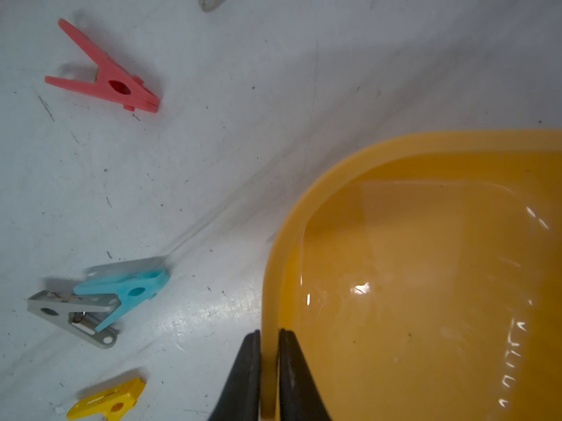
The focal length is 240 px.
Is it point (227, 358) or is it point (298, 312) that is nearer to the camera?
point (298, 312)

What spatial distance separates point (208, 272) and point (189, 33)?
0.124 metres

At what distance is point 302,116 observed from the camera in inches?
5.02

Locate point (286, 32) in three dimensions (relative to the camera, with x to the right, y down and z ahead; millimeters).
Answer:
(2, -84, 120)

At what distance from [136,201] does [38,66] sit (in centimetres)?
8.3

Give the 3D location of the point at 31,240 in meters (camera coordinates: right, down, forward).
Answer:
(-0.157, 0.017, 0.141)

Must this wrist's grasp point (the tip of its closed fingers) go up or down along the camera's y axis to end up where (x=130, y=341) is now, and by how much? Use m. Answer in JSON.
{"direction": "down", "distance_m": 0.032}

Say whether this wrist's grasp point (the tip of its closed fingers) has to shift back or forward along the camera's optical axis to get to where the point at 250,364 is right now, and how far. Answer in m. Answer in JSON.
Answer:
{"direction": "back", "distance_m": 0.021}

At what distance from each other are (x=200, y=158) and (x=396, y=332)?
14.7 centimetres

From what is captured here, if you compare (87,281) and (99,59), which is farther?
(87,281)

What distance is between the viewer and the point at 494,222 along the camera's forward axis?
0.425 feet

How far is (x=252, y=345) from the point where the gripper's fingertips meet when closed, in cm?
1.6

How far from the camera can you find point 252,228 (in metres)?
0.139

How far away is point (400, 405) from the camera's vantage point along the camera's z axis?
0.148 meters

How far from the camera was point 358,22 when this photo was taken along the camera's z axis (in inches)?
4.70

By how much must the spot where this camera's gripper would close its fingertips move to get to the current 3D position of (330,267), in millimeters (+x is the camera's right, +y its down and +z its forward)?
(31, -21, 38)

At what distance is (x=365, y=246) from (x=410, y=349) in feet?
0.217

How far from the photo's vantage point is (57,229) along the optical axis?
5.50 inches

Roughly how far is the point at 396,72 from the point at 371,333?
0.440 feet

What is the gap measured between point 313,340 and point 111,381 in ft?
0.479

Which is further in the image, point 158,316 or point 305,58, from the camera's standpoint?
point 158,316

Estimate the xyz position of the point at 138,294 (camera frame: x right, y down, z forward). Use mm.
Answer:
(-85, 47, 137)

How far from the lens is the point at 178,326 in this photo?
0.500ft

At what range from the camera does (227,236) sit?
140 millimetres

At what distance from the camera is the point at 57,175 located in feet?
0.438
